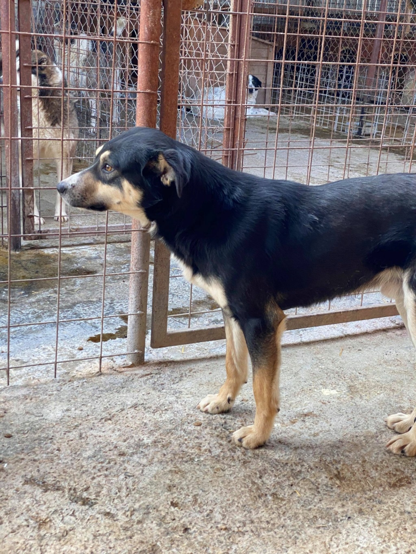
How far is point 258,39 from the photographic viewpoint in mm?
12008

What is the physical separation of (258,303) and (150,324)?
164 cm

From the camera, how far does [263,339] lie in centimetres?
262

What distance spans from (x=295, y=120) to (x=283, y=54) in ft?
37.4

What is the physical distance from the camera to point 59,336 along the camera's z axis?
3.74m

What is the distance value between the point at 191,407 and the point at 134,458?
538 millimetres

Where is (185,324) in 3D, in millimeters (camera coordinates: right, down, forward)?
(-170, 357, 4109)

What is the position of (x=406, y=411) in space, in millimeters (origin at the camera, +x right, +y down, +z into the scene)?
(1142, 778, 3152)

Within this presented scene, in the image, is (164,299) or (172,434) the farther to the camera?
(164,299)

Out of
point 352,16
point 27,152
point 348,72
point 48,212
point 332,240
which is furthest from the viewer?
point 348,72

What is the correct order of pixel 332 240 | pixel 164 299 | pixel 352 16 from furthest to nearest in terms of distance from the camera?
pixel 352 16 > pixel 164 299 > pixel 332 240

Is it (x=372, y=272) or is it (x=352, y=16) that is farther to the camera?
(x=352, y=16)

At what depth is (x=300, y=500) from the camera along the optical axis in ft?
7.93

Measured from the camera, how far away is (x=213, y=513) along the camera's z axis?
2.30m

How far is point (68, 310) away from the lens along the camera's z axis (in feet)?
13.7

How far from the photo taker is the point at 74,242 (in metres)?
5.66

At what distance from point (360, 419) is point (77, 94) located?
6807 millimetres

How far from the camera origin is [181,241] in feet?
8.82

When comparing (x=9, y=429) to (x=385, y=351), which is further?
(x=385, y=351)

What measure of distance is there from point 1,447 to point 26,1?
162 inches

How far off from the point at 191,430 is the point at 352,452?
0.83 meters

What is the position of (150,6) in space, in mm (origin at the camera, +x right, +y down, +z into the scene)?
(-302, -1423, 2875)

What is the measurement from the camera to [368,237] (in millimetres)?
2684
